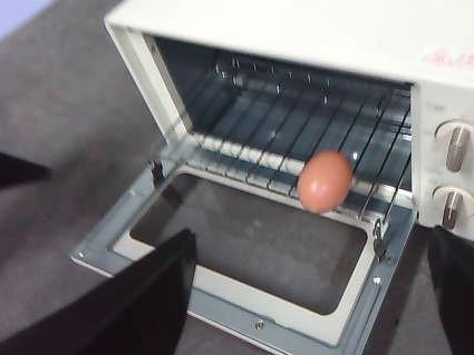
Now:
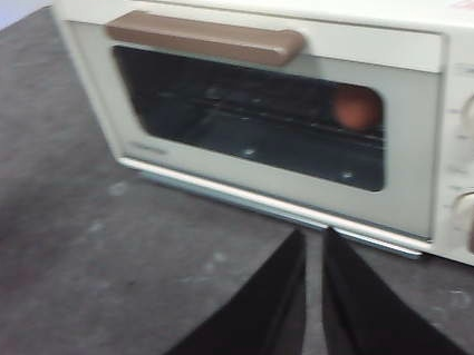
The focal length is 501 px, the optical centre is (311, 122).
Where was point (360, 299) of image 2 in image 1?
on the gripper
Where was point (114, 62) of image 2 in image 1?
[161, 80]
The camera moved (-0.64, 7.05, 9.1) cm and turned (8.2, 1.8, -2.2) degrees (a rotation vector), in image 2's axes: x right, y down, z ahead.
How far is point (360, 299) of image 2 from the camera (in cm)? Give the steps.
Same point in image 1: it moves with the camera, so can't triangulate
Depth ≈ 8.5 cm
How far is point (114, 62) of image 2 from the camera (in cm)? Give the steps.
Same point in image 1: (161, 80)
Lens distortion: small
With the camera's turn undone = (161, 80) rotated by (-8.2, -1.8, 2.2) degrees = (144, 146)
Disparity in y = 146 - 62 = 84 px
Pixels from centre = 146 - 122 = 24 px
Depth = (focal length * move down - pixels from centre * move ahead) / disparity = (501 * 7.05 - 24 * 9.1) / 84 = (3532.05 - 218.4) / 84 = 3313.65 / 84 = 39.4 cm
